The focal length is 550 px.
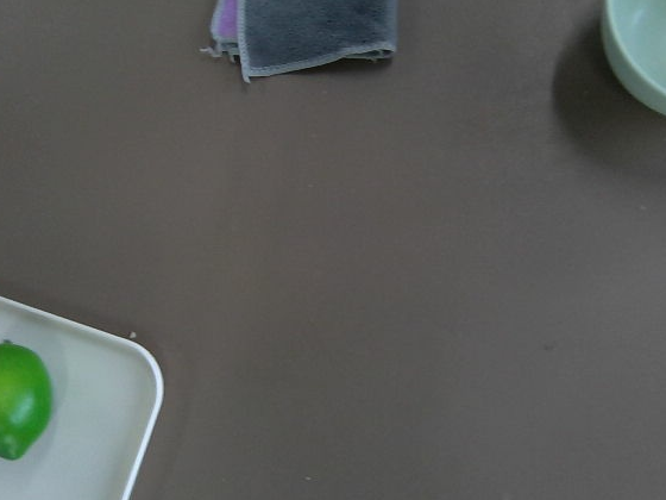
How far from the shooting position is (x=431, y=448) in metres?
0.333

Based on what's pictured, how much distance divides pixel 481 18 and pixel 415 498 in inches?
12.19

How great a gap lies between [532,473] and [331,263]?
0.568 ft

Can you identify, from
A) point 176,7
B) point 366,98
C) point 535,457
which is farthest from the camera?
point 176,7

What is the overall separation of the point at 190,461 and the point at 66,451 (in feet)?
0.286

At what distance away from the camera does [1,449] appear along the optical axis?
324 millimetres

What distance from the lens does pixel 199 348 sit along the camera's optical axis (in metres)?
0.362

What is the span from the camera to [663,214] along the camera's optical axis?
33.3 cm

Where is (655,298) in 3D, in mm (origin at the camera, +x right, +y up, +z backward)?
(191, -29, -326)

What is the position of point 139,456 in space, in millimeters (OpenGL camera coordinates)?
(-123, -132, -350)

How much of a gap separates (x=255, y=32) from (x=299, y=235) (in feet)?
0.477

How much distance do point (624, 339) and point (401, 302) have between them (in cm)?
13.2

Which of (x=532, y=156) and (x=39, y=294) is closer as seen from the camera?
(x=532, y=156)

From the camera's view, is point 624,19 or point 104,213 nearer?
point 624,19

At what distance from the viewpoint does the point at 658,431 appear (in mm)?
316

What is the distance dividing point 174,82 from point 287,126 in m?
0.091

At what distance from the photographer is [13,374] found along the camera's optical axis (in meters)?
0.333

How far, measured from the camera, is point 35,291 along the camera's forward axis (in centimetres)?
38.5

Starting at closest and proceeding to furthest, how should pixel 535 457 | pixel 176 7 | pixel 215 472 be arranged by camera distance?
pixel 535 457, pixel 215 472, pixel 176 7

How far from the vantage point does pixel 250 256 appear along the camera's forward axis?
36.7cm

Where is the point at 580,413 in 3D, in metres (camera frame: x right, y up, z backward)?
(0.145, -0.096, -0.323)

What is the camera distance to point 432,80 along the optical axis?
36.7cm

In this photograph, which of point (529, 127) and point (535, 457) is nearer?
point (535, 457)
